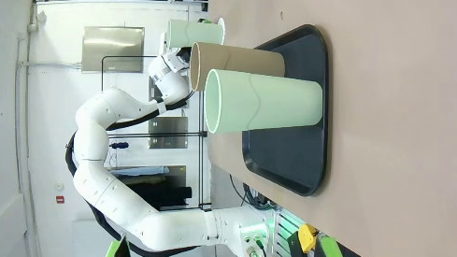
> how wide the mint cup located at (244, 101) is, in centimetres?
That'd be about 7.2 centimetres.
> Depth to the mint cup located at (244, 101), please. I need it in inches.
The mint cup located at (244, 101) sits about 16.7 inches away.
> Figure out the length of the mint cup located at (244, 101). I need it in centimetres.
17.1 centimetres end to end.
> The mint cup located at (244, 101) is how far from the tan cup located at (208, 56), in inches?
approx 6.1 inches
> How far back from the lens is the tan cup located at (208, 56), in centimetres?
53.8 centimetres.
